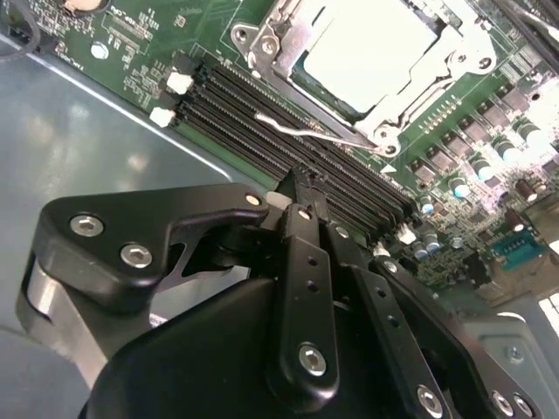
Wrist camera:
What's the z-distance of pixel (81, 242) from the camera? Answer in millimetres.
That's 66mm.
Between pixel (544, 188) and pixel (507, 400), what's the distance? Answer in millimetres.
It comes to 156mm.
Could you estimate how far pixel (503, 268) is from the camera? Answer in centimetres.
Depth: 21.8cm.
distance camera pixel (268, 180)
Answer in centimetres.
Approximately 20.2cm.
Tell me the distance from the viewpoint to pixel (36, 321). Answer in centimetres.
I'd estimate 7.5cm.
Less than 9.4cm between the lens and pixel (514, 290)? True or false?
False
